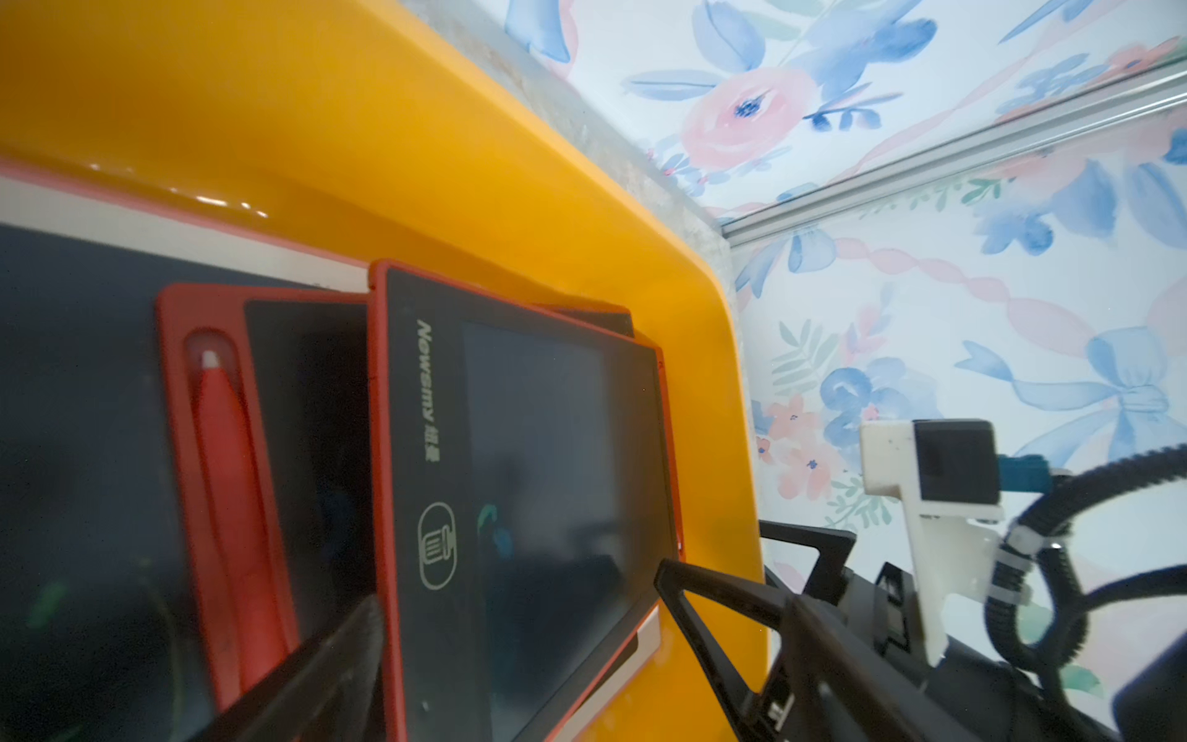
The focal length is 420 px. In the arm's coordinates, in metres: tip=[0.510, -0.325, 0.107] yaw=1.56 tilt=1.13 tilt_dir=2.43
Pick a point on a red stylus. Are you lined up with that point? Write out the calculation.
Red stylus: at (224, 439)
Going straight down, the gripper lands at: (477, 595)
Offset right in the image ≈ -0.055 m
Offset up in the image ≈ 0.037 m
Image right, in the arm's axes = (cos(yaw), sin(yaw)) = (cos(1.56), sin(1.56)) = (0.011, 1.000)
Image up, in the arm's axes = (-sin(yaw), cos(yaw)) = (-1.000, 0.011)
Move = offset right × image right + offset up × image up = -0.055 × (0.011, 1.000) + 0.037 × (-1.000, 0.011) = (-0.038, -0.055) m
Target = tip + move = (0.510, -0.325) + (-0.038, -0.055) = (0.472, -0.380) m
Length of the move = √((-0.038)² + (-0.055)²) = 0.067 m
Lined up (within 0.02 m)? 0.067 ≥ 0.02, so no
